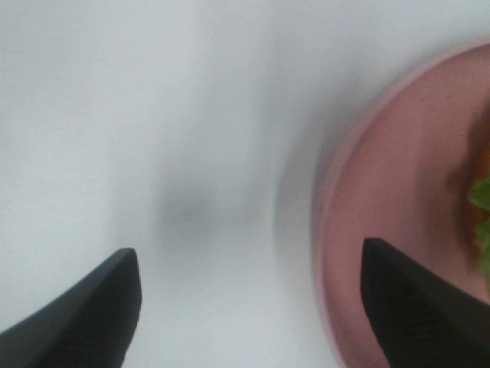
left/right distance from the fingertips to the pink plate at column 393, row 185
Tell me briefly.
Probably 74 millimeters right.
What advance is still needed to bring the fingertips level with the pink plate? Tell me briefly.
That'd be 70 millimeters.
